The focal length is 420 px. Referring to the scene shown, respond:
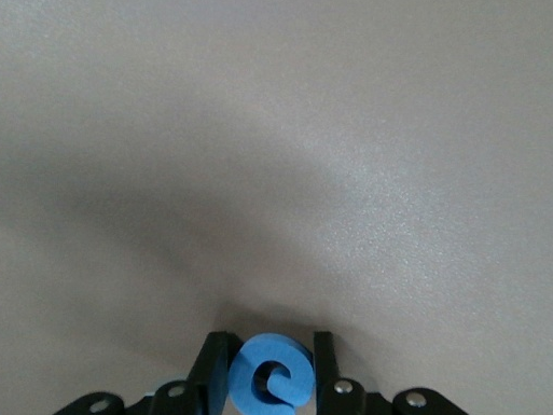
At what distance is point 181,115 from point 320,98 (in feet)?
0.17

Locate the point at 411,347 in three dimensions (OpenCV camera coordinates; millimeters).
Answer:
(52, 54, 157)

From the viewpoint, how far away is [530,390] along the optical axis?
0.519 feet

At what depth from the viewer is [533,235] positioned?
0.16 m

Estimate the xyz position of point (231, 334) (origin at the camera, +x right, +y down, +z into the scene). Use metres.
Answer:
(-0.017, 0.047, 0.157)

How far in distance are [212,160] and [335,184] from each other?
0.153ft

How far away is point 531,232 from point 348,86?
91mm

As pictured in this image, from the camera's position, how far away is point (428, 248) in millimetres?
156

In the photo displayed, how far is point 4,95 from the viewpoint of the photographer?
154 mm

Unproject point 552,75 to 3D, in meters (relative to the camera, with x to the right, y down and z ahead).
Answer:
(0.107, -0.051, 0.155)

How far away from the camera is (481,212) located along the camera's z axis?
0.512 ft

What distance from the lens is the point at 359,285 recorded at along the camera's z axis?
15.7 cm

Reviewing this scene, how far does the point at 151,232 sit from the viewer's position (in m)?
0.16

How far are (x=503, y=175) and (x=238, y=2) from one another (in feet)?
0.39

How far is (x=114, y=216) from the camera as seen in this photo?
0.511 feet

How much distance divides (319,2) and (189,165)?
78 millimetres

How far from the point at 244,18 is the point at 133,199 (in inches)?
3.09

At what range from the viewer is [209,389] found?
127mm
